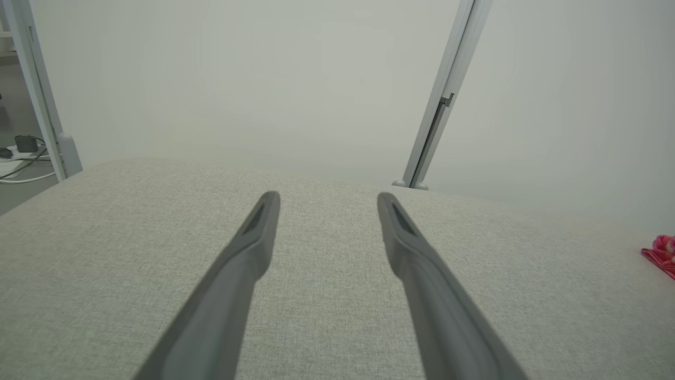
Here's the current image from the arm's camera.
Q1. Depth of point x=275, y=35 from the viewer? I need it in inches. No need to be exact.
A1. roughly 23 in

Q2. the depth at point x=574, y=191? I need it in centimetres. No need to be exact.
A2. roughly 78 cm

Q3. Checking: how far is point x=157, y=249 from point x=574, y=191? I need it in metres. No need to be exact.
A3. roughly 1.06 m

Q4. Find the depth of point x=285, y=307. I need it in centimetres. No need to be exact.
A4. roughly 22 cm

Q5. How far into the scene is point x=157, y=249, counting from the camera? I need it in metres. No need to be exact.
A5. roughly 0.25 m

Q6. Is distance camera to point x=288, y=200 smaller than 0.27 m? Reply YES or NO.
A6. NO

